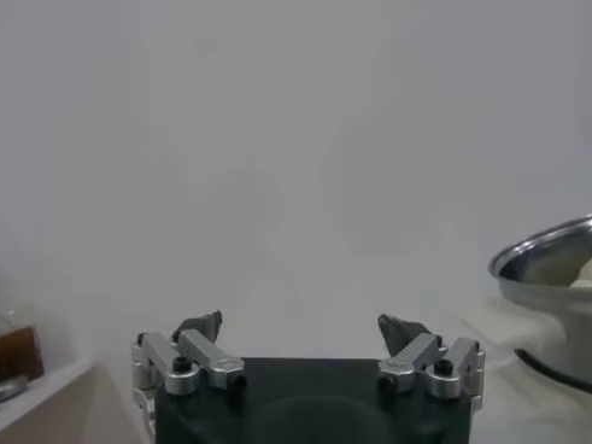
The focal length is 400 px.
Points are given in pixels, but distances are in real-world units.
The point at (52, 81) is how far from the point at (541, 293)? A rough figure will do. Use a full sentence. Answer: A string stretched from the point at (541, 293) to the point at (52, 81) would measure 75 cm.
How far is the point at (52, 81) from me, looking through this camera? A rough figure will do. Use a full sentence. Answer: The z-distance from the camera to the point at (52, 81) is 66 cm.
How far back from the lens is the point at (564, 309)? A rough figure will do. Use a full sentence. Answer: From where the picture was taken, the point at (564, 309) is about 28 cm away.
